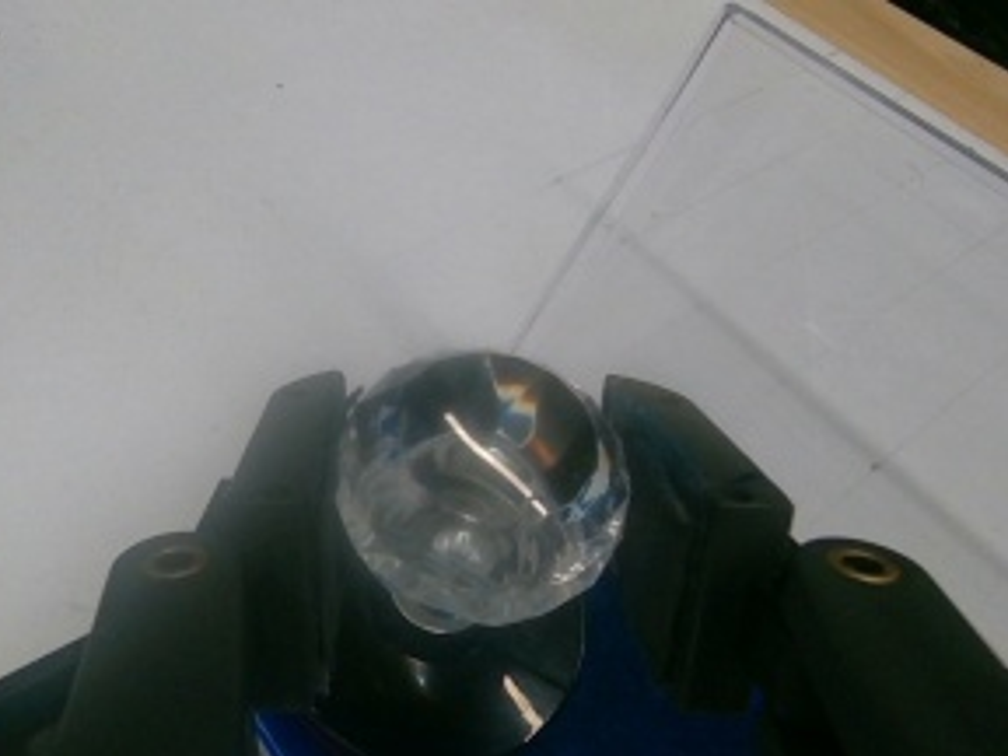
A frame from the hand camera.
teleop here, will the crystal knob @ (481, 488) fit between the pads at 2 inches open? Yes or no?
Yes
